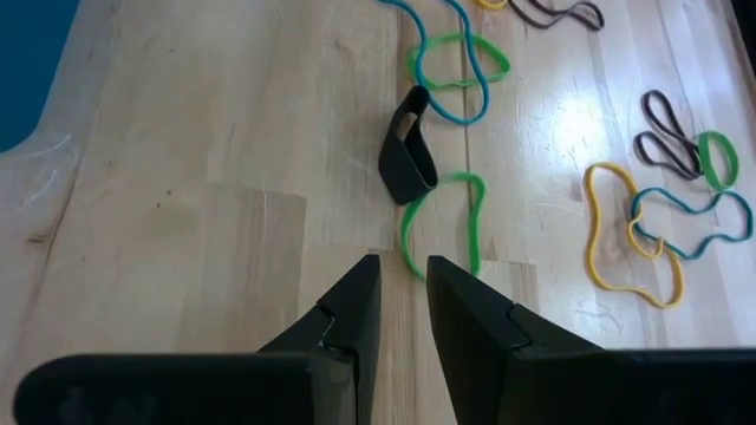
- the shallow teal bin at pixel [36, 19] sideways correction: Left by 15 cm.
- forward TCP travel left to the shallow teal bin at pixel [36, 19]: 7 cm.
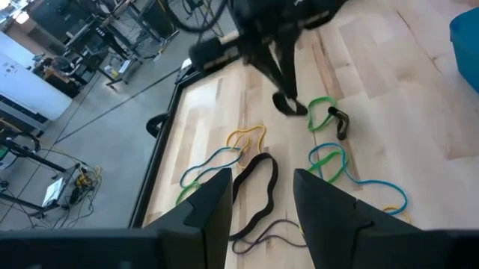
- the blue bin at pixel [465, 23] sideways correction: Right by 24 cm.
- forward TCP travel left to the blue bin at pixel [465, 23]: 20 cm.
